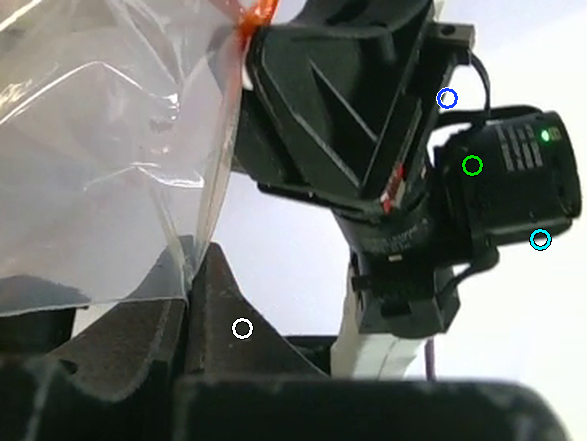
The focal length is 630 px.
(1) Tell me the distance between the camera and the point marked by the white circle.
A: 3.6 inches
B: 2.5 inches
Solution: A
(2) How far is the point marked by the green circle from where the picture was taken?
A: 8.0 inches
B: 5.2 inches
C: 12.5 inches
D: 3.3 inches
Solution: C
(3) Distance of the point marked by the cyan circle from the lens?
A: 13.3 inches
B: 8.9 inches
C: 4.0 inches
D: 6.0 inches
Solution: A
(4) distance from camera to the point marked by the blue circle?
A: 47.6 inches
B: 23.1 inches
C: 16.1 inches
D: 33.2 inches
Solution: D
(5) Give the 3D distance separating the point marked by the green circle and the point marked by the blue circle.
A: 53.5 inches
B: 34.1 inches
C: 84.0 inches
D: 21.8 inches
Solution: D
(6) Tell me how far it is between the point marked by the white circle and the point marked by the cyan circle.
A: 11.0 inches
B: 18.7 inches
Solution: A
